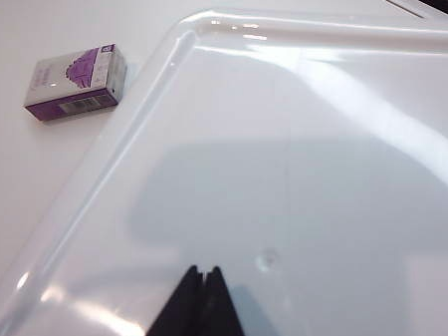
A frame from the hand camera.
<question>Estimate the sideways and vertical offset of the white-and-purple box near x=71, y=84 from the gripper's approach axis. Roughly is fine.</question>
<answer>The gripper should go 6 inches left and 4 inches down.</answer>
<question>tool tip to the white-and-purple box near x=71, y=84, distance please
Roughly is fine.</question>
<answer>That's about 13 inches.</answer>
